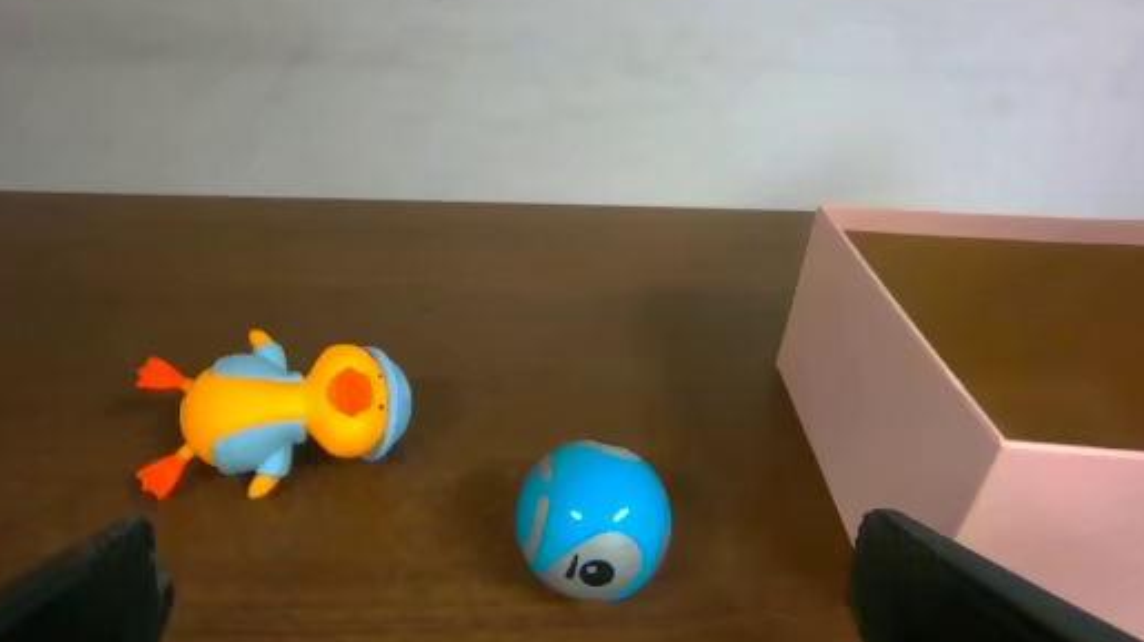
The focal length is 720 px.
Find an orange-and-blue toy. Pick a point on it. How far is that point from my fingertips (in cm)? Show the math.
Where the fingertips would meet: at (509, 552), depth ≈ 9.5 cm
Orange-and-blue toy: at (254, 405), depth ≈ 31.1 cm
Forward = object depth − fingertip depth = 31.1 − 9.5 = 21.6 cm
Right of the fingertips ≈ -11.2 cm
Down from the fingertips ≈ 1.3 cm
Straight-line distance = √(forward² + right² + down²) = √(21.6² + (-11.2)² + 1.3²) = 24.4 cm
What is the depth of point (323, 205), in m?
0.608
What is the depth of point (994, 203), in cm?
63.1
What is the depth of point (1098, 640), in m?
0.061
